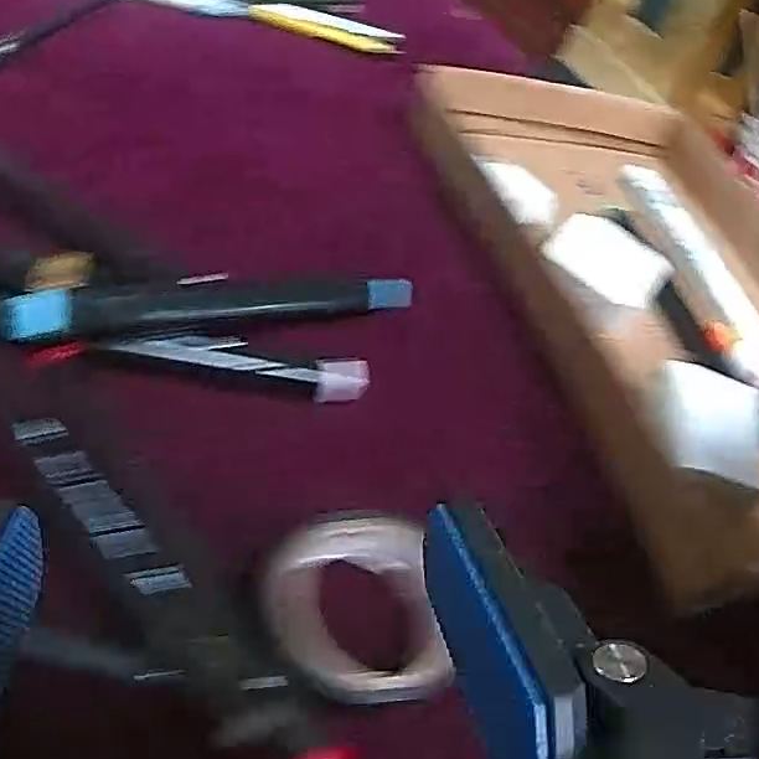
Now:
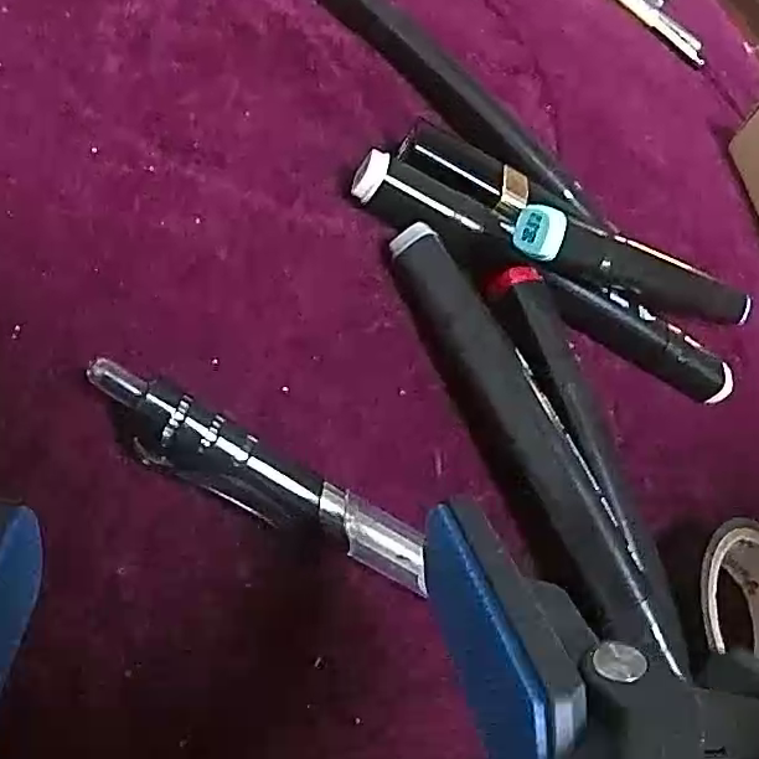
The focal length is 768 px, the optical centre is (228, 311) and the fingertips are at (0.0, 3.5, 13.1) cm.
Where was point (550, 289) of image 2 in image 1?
[89, 357]
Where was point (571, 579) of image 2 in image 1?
[113, 608]
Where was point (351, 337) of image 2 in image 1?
out of view
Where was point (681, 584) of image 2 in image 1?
[253, 594]
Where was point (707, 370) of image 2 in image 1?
[299, 373]
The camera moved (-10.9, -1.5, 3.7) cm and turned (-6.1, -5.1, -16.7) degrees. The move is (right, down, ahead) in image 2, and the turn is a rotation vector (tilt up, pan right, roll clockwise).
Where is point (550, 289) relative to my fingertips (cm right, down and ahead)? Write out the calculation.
In image 1: (89, 357)
Lens distortion: significant, but it mostly cancels in the depth
With the camera's turn undone = (89, 357) rotated by (6.1, 5.1, 16.7) degrees = (162, 245)
Disparity in x = 162 - 550 = -388 px
Pixels from centre = 162 - 228 = -66 px
Depth = (focal length * move right - pixels from centre * move ahead) / disparity = (768 * (-10.9) - (-66) * 3.7) / (-388) = (-8371.2 - (-244.2)) / (-388) = -8127 / (-388) = 20.9 cm
Right of the camera ~ 9.4 cm
Down from the camera ~ -0.6 cm
From the fingertips = (right, down, depth) - fingertips = (9.4, -0.6, 20.9) - (0.0, 3.5, 13.1) = (9.4, -4.1, 7.8) cm
Between the fingers? no
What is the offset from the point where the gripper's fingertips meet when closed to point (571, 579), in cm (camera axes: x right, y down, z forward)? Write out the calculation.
In image 1: (113, 608)
Lens distortion: too large to triangulate
Estimated depth ~ 15.6 cm
Right of the camera ~ 7.9 cm
Down from the camera ~ 6.2 cm
From the fingertips = (right, down, depth) - fingertips = (7.9, 6.2, 15.6) - (0.0, 3.5, 13.1) = (7.9, 2.7, 2.5) cm
Between the fingers? no
